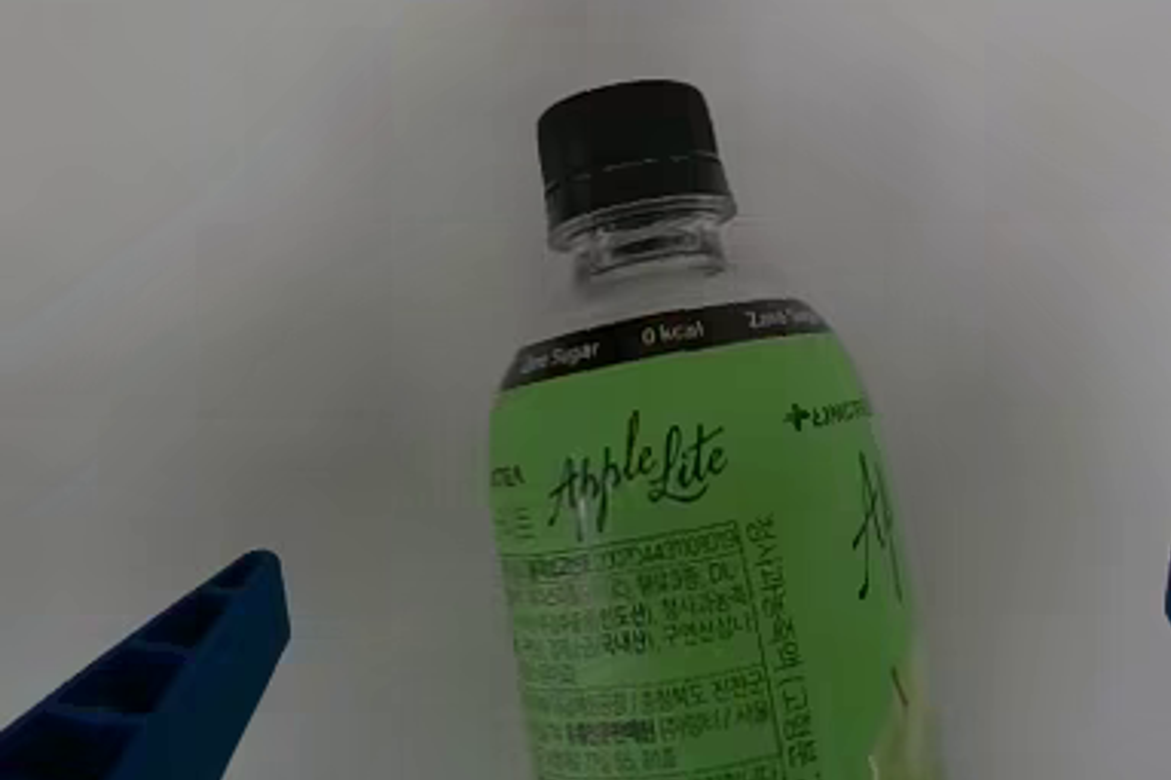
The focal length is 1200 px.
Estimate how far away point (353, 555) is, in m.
0.22
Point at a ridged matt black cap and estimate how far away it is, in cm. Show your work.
Pixel: (594, 151)
Endpoints: (543, 162), (716, 143)
Apparent size = sqrt((716 - 543)^2 + (162 - 143)^2) = 174 px
Actual size: about 2.9 cm
Distance from the camera = focal length * actual size / apparent size = 1200 * 2.9 / 174 = 20.0 cm
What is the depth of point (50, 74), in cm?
23.3
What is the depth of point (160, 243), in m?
0.23
